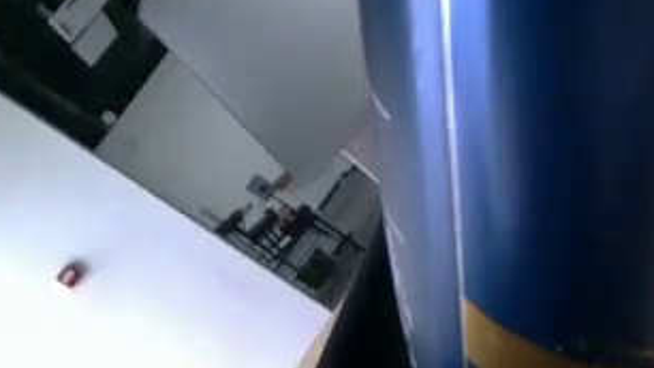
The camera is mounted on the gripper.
how far between the spot at column 24, row 152 and the spot at column 272, row 225
(Unit: feet) -> 5.8 feet.
Which of the spot at column 272, row 225 or the spot at column 24, row 152 is the shorter distance from the camera? -> The spot at column 24, row 152.
What's the range from the camera to the spot at column 20, row 332 in feet? -> 9.3 feet.
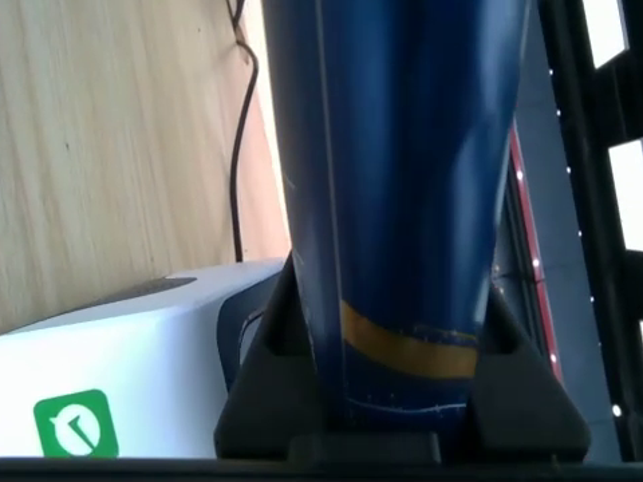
how far between the spot at column 152, row 68 and the spot at column 71, row 323
(Unit: feet) -> 0.6 feet.
Which of the spot at column 152, row 68 or the spot at column 95, row 60 is the shorter distance from the camera? -> The spot at column 95, row 60.
What's the range from the camera to the spot at column 133, row 335 in feet? -> 0.3 feet.
